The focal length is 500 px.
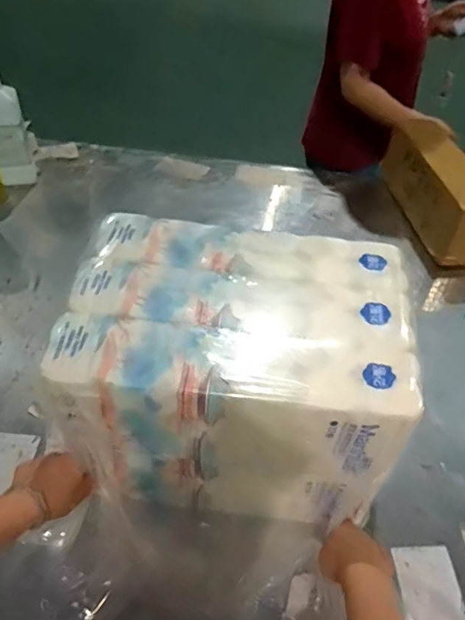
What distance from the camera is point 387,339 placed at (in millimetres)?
528

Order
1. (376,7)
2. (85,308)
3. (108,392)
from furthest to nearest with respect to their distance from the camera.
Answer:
1. (376,7)
2. (85,308)
3. (108,392)

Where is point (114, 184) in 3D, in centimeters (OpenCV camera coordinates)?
(-28.8, -29.9, 125.7)

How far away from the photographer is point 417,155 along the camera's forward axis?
114.0 centimetres

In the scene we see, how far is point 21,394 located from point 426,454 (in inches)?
25.04

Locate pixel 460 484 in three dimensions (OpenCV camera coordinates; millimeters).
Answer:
(330, 253, 687)

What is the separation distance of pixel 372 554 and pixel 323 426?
0.156m

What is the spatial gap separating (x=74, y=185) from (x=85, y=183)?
0.97 inches

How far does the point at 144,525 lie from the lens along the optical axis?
609 mm

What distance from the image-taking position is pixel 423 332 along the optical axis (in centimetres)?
91.7

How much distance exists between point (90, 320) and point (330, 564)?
364 millimetres

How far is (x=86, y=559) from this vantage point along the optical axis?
55.9cm

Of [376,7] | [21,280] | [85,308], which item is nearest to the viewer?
[85,308]

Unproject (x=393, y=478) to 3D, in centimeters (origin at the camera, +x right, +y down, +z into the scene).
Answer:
(23.5, 24.6, 69.5)

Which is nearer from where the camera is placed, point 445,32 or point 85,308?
point 85,308

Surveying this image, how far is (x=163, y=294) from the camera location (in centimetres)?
56.0

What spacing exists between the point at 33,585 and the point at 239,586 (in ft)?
0.786

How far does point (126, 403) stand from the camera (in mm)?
483

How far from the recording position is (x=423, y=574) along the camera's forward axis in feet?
1.948

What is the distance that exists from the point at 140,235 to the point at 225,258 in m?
0.113

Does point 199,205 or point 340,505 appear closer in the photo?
point 340,505

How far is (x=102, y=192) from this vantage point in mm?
1237

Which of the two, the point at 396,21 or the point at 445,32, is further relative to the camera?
the point at 445,32
